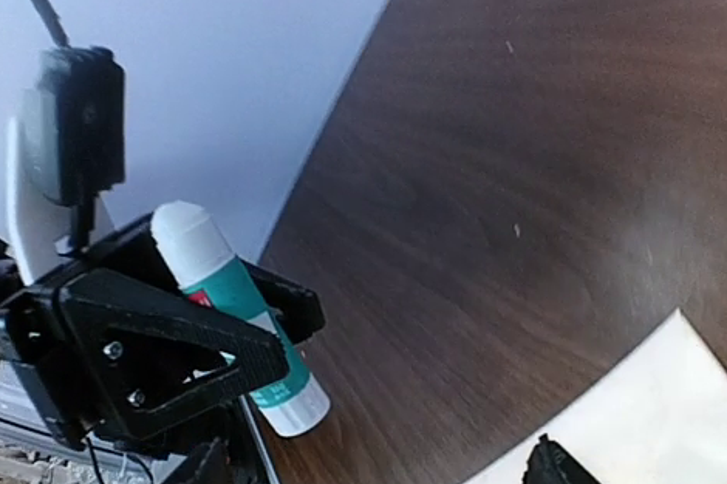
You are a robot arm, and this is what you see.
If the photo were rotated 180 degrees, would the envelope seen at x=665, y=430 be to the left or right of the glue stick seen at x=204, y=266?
Left
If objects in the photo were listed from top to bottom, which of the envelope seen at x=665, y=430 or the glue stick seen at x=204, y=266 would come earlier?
The glue stick
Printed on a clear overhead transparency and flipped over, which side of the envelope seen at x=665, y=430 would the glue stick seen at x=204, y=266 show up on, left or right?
Right
